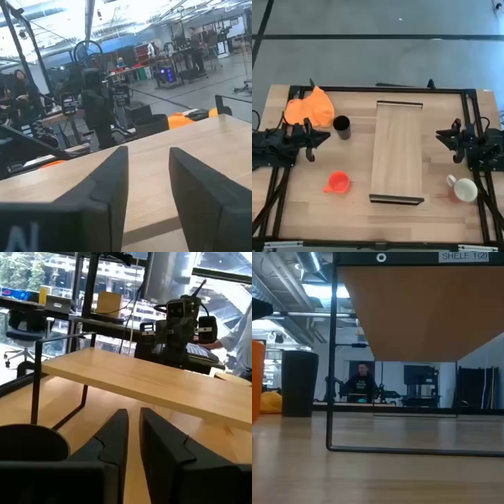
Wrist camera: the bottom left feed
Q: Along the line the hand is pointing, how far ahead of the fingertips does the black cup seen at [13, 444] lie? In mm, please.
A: About 77 mm.
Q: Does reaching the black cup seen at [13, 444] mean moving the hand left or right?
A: Pretty sure it's left.
